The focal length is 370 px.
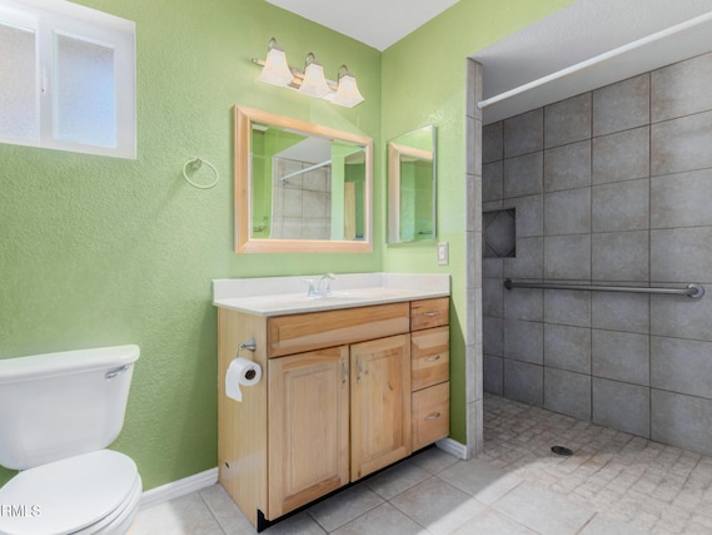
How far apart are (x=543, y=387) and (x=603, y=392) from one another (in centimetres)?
38

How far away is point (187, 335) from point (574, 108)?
9.05 feet

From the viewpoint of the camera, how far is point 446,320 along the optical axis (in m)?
2.07

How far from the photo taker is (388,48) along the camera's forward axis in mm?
2420

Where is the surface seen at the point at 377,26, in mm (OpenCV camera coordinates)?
(124, -1424, 2197)

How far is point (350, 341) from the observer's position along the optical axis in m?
1.64

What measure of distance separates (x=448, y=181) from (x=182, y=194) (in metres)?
1.39

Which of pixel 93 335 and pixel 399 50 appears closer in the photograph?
pixel 93 335

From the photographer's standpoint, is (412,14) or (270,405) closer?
(270,405)

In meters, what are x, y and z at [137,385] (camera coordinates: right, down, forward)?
(-0.95, 0.51, 1.59)

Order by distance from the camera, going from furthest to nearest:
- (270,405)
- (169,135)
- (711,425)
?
(711,425), (169,135), (270,405)

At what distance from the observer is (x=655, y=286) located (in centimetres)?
217

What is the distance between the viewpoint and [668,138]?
212 cm

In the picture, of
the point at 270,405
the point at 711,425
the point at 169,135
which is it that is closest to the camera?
the point at 270,405

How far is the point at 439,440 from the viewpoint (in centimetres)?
211

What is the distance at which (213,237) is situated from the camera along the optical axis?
180cm

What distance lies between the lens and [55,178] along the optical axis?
4.72 feet

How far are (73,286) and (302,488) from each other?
1220mm

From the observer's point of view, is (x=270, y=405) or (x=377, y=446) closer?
(x=270, y=405)

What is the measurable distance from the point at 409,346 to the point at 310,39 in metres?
1.81

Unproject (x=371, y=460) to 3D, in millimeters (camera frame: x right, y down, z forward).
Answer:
(68, 887, 1705)

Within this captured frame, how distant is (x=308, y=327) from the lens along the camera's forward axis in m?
1.50

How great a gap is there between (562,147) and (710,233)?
984 mm
